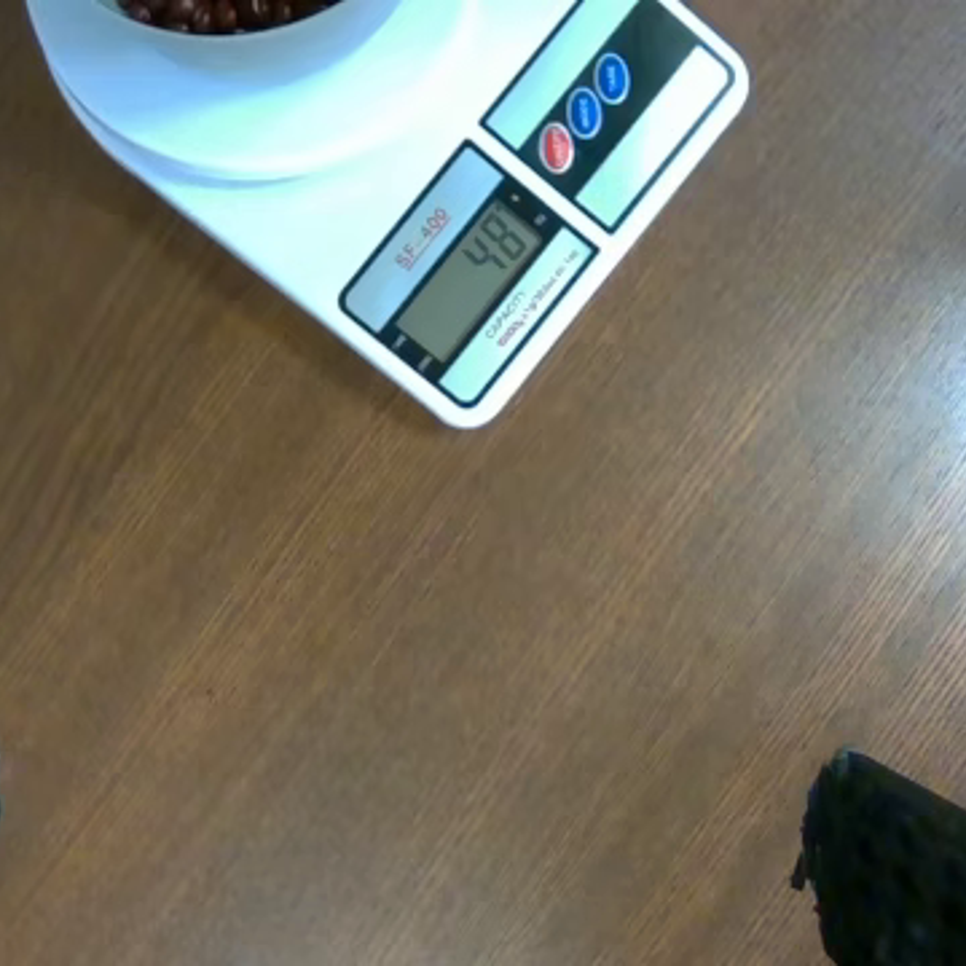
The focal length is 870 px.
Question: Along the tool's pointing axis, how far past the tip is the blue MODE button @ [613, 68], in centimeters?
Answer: approx. 24.0 cm

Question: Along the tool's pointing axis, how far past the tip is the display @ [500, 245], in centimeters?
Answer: approx. 21.4 cm

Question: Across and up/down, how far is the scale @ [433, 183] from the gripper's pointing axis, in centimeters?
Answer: right: 0.7 cm, up: 3.6 cm

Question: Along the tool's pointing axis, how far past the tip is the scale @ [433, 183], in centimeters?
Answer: approx. 22.1 cm

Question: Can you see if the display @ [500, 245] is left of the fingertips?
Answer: no

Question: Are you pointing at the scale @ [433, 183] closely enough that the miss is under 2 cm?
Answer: no

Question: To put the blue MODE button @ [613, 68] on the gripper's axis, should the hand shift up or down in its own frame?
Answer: up

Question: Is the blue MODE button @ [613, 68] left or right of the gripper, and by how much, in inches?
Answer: right: 2.5 in

